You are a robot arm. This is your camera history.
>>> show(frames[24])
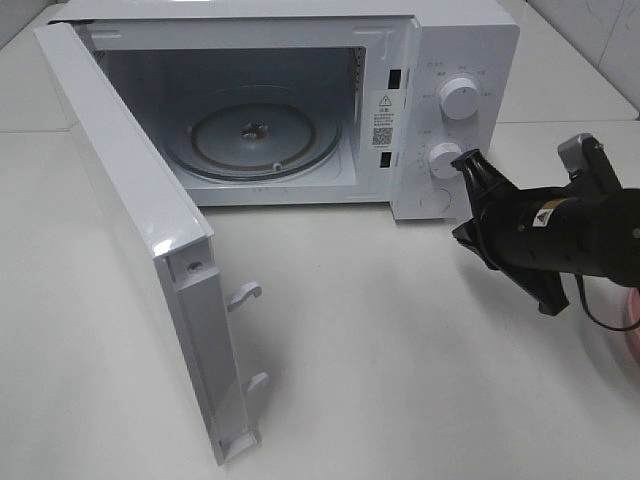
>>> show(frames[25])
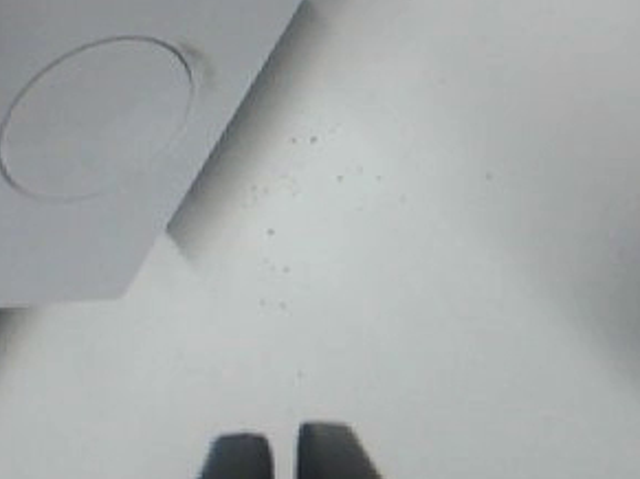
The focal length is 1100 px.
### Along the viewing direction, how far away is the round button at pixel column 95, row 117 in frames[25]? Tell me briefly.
Approximately 17.7 centimeters.

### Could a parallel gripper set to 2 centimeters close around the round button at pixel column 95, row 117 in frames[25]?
No.

